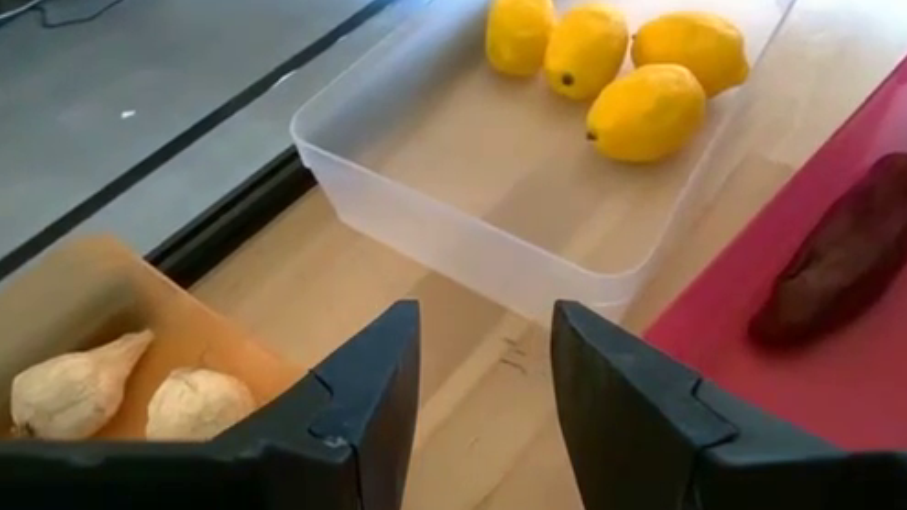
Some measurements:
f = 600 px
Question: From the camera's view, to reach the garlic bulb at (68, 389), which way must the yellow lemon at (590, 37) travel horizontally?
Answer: left

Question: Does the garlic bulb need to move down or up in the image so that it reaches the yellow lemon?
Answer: up

